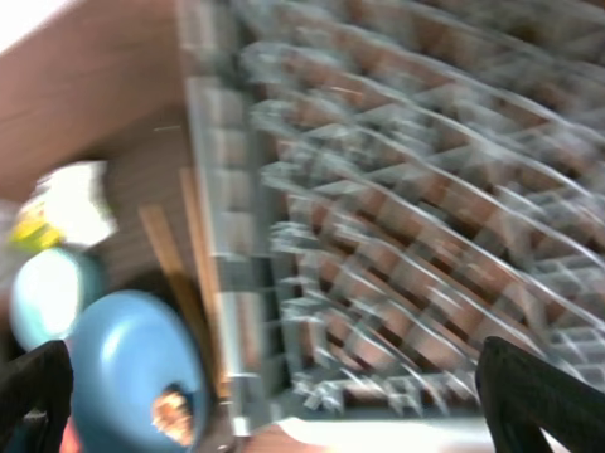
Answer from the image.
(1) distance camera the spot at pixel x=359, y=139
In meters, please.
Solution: 0.376 meters
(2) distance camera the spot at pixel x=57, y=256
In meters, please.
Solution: 0.502 meters
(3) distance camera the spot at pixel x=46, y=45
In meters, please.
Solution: 0.608 meters
